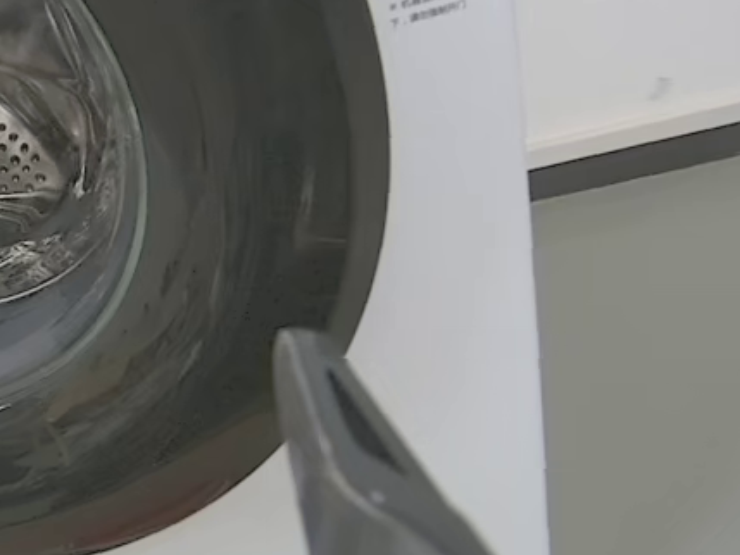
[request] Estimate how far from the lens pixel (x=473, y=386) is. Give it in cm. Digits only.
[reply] 48.8
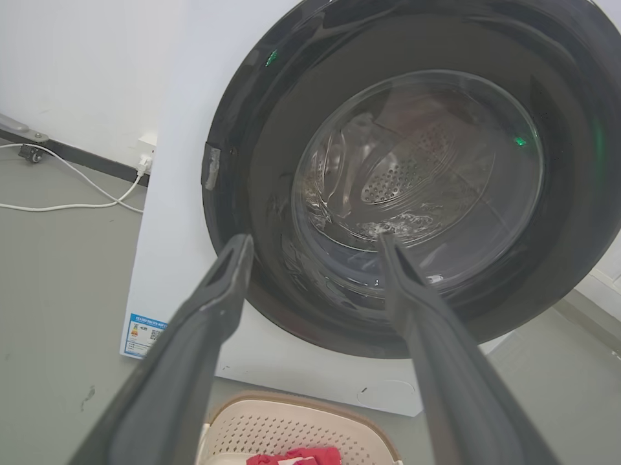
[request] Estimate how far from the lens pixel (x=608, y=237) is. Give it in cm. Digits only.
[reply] 36.4
